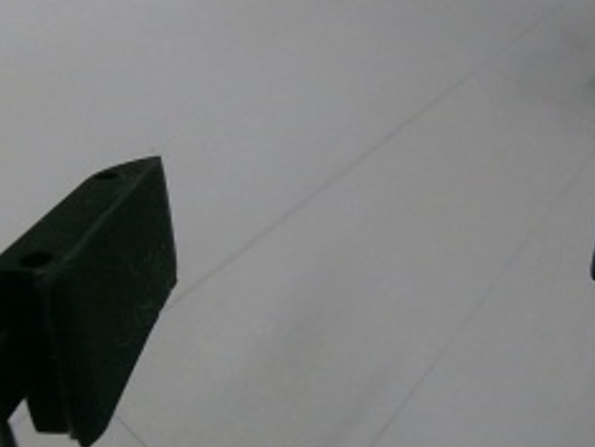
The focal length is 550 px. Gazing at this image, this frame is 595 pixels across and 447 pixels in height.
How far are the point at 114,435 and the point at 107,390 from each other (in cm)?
11.5

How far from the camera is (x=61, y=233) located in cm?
7.8

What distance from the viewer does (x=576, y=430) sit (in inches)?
7.57

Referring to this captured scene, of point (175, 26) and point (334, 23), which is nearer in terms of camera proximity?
point (175, 26)

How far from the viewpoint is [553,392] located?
0.663 feet

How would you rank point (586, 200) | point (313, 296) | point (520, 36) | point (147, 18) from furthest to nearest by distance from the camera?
point (520, 36) → point (147, 18) → point (586, 200) → point (313, 296)

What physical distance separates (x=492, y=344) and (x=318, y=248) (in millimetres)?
83

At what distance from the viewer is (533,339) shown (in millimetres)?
218

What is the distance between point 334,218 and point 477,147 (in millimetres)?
105

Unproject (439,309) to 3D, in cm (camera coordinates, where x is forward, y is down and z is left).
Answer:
(22.4, 3.6, -6.0)

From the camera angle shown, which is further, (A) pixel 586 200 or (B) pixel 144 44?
(B) pixel 144 44

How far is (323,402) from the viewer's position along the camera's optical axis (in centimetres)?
19.3

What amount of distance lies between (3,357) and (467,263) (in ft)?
0.673

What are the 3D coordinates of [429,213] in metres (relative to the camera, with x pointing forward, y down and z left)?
(0.261, -0.005, -0.065)

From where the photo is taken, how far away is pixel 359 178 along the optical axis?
273 millimetres

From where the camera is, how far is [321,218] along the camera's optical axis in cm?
25.2

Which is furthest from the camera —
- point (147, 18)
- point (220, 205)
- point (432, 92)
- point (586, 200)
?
point (147, 18)

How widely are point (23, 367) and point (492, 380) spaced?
6.94 inches

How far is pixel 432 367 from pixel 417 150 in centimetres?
12.9

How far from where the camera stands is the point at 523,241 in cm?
25.5

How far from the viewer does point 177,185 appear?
25.8 cm

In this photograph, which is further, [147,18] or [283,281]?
[147,18]

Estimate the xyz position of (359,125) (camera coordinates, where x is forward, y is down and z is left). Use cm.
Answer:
(30.2, -5.4, -3.5)
